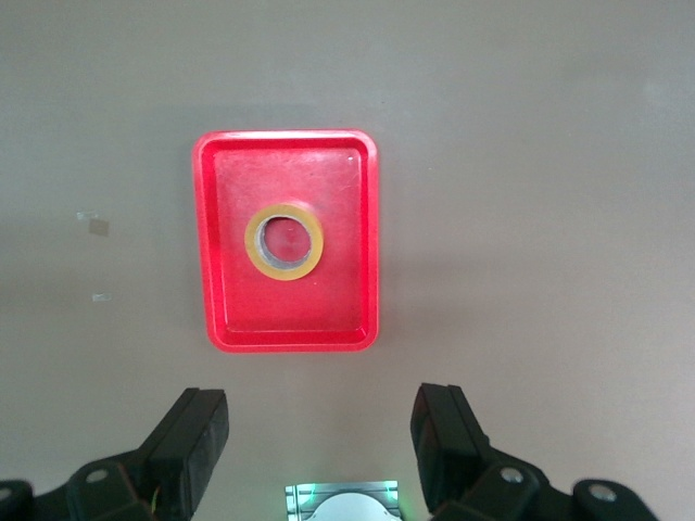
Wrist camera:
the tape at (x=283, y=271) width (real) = 11.0 cm
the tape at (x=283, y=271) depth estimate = 61.3 cm
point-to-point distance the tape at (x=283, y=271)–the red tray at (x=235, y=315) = 12.6 cm
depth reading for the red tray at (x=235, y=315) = 67.0 cm
